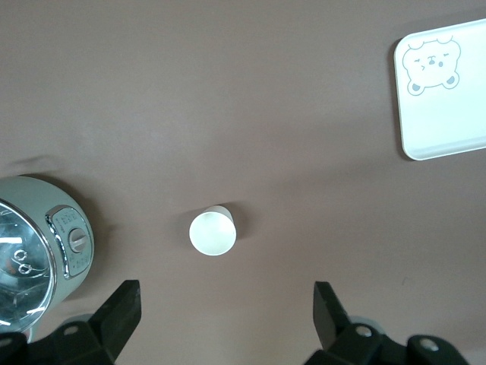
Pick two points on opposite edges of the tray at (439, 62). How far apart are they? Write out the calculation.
Physical span ≈ 22.1 cm
Opposite edges: (439, 28), (450, 153)
Apparent span = √((450 - 439)² + (153 - 28)²) = 125 px
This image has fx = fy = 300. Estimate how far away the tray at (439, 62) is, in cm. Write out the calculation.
Distance from the camera = focal length × physical span / apparent span = 300 × 22.1 / 125 = 53.0 cm
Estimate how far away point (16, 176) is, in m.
0.528
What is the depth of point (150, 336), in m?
0.617
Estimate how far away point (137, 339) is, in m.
0.618
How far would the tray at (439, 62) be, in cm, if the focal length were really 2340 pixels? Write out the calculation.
Distance from the camera = focal length × physical span / apparent span = 2340 × 22.1 / 125 = 413.7 cm
